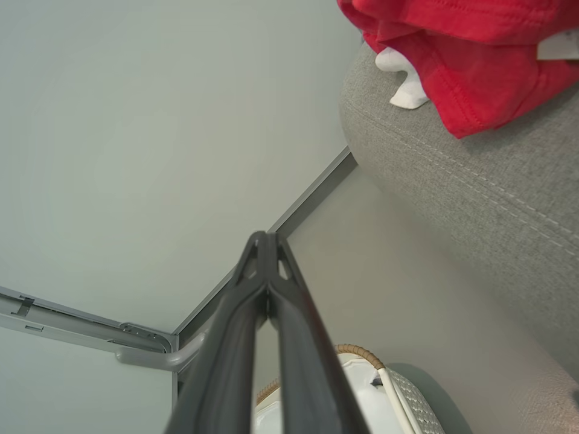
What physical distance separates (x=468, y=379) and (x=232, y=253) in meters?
0.56

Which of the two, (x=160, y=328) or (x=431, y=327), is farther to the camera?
(x=160, y=328)

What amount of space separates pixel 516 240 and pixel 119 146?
62.4 cm

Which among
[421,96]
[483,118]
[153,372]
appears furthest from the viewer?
[153,372]

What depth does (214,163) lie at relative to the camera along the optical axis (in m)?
0.64

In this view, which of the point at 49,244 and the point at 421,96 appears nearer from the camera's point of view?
the point at 421,96

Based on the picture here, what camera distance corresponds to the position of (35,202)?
56.0 cm

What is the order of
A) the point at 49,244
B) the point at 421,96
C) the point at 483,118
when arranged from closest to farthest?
the point at 483,118 < the point at 421,96 < the point at 49,244

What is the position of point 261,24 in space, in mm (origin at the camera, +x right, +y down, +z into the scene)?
(-51, -349, 528)

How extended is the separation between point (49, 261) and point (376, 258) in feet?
2.46

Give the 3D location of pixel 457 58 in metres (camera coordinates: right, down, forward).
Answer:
(0.096, -0.091, 0.177)

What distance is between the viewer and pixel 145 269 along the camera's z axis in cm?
74.3

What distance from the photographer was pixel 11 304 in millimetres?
632

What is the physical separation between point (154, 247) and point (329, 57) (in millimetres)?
588

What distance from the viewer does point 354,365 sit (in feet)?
1.35

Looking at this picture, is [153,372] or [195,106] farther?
[153,372]

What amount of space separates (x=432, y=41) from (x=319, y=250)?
22.84 inches

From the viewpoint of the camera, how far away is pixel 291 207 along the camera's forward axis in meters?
0.77

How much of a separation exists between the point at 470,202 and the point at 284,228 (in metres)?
0.68

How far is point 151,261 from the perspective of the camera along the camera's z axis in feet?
2.41

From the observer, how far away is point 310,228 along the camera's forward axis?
801mm

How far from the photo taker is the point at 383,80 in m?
0.29

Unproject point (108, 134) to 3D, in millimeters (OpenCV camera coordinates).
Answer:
(-354, -161, 541)
